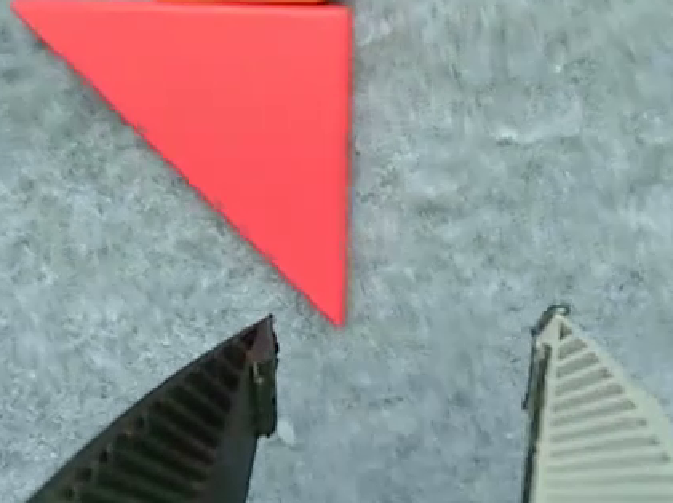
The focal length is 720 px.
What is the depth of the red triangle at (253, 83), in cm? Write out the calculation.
True size ≈ 4.6 cm
Edges: (173, 165), (329, 7)
Size in pixels = √((329 − 173)² + (165 − 7)²) = 222 px
Distance = focal length × true size / size in pixels = 720 × 4.6 / 222 = 14.9 cm
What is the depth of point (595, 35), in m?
0.147
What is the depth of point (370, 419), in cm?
17.9
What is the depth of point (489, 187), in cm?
15.8
